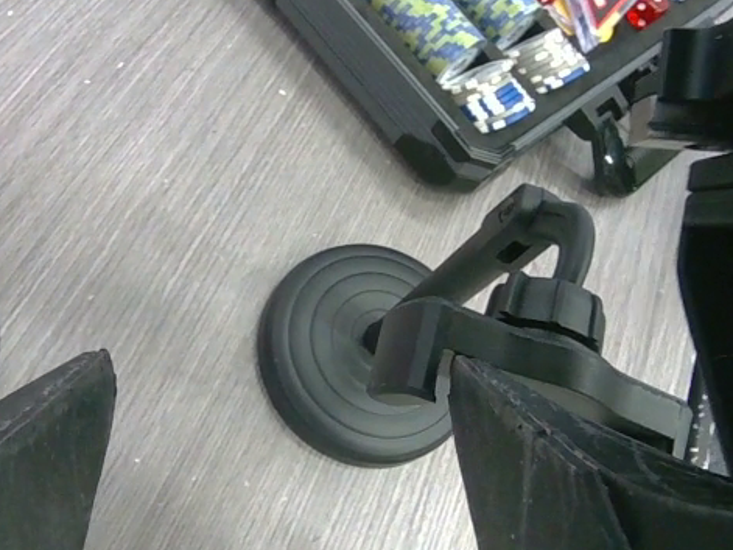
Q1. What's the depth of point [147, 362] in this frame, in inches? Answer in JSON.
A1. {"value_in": 11.8}

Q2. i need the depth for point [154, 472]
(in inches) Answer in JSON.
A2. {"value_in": 11.1}

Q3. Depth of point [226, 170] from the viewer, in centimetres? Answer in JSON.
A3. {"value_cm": 35.6}

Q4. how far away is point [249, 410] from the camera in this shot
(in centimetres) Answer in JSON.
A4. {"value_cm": 31.0}

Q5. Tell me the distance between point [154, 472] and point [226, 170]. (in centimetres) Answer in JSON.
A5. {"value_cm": 16.0}

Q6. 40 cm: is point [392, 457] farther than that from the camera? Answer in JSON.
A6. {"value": false}

